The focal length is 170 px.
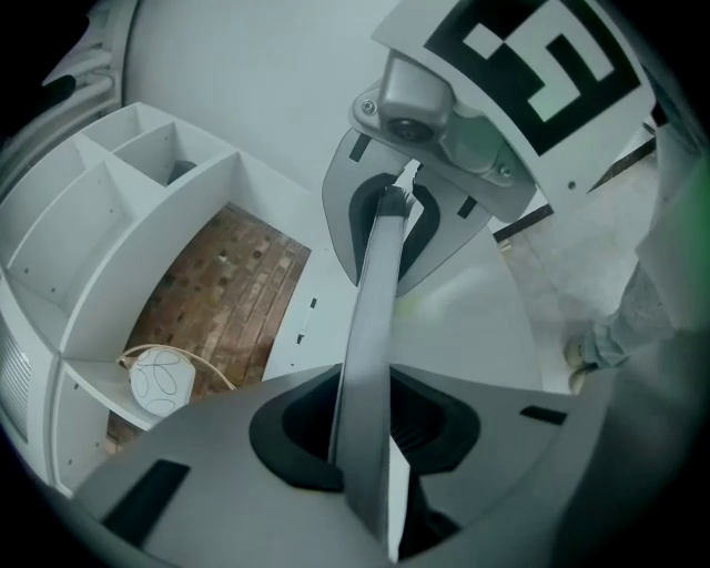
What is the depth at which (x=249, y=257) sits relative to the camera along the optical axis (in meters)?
0.606

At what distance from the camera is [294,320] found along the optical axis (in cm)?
56.1

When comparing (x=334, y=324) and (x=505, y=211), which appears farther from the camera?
(x=334, y=324)

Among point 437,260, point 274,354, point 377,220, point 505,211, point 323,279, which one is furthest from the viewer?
point 323,279

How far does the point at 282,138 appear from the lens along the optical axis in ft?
1.253

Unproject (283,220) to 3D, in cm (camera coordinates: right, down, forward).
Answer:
(-29.5, -25.8, 63.2)

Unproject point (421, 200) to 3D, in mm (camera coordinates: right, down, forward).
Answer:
(39, -49, 90)

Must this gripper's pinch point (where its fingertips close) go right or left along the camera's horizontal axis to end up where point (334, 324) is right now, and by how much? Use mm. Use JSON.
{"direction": "left", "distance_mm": 60}

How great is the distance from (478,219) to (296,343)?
58.4 cm

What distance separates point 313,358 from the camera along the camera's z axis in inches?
16.17

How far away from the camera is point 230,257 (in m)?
0.556

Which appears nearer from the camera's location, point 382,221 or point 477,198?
point 477,198

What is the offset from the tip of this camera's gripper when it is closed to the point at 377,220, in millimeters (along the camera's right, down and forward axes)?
(9, -101, 11)

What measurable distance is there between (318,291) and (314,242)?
0.756 feet

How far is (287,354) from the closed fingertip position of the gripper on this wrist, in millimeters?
493

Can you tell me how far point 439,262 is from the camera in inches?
3.97

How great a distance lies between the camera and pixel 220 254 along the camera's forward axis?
0.534m

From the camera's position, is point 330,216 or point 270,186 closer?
point 330,216

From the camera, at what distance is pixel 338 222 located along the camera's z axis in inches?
4.19

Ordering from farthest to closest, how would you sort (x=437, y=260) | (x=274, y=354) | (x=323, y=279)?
1. (x=323, y=279)
2. (x=274, y=354)
3. (x=437, y=260)

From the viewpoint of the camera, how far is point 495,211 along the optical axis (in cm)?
6.9

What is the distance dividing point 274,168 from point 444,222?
1.972 ft

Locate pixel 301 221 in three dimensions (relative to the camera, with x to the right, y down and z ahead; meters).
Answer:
(-0.216, -0.247, 0.627)

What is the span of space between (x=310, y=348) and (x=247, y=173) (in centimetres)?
62.8

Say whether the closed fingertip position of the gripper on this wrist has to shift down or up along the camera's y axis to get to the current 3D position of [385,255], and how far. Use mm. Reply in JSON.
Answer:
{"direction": "up", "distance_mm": 73}

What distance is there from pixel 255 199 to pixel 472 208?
72.2 cm

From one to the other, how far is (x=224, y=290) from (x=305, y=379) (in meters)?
0.616
